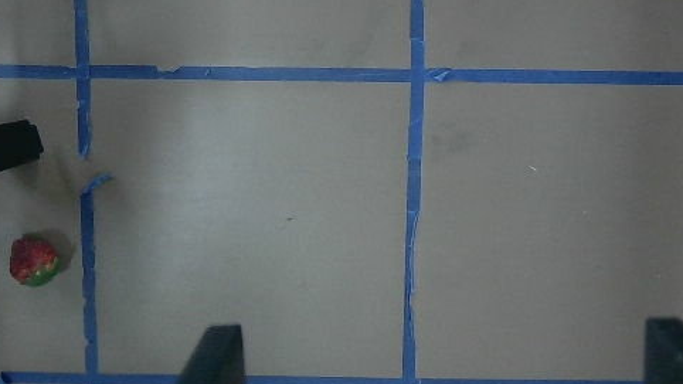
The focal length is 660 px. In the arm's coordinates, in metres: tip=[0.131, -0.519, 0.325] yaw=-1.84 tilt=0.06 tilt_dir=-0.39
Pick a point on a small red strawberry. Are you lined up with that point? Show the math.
Small red strawberry: pixel (34, 257)
Spot straight below the gripper: (408, 159)
Gap right in the image ≈ -0.271 m
Gap up in the image ≈ -0.063 m
Image right, in the arm's axes = (cos(yaw), sin(yaw)) = (cos(-1.84), sin(-1.84)) = (-0.266, -0.964)
Image up, in the arm's axes = (-sin(yaw), cos(yaw)) = (0.964, -0.266)
Move = gap right × image right + gap up × image up = -0.271 × (-0.266, -0.964) + (-0.063) × (0.964, -0.266) = (0.011, 0.278) m
Goal = tip + move = (0.131, -0.519) + (0.011, 0.278) = (0.142, -0.241) m
Length of the move = √(0.011² + 0.278²) = 0.278 m
Lined up (within 0.02 m)? 0.278 ≥ 0.02, so no
